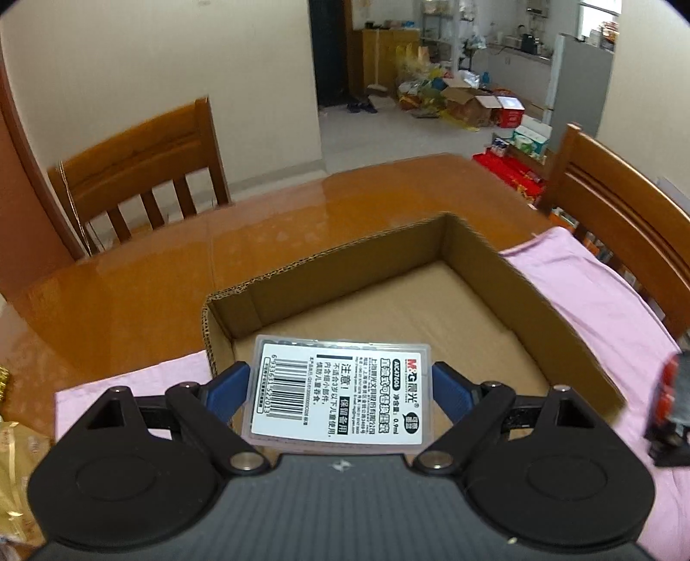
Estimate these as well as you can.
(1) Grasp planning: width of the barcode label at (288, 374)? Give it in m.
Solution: 0.018m.
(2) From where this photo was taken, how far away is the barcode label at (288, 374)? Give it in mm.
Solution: 143mm.
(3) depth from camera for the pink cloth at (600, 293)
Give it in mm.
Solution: 321mm.
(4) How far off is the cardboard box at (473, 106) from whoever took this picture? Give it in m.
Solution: 2.498m.
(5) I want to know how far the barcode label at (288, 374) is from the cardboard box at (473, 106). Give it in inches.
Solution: 126.5in.
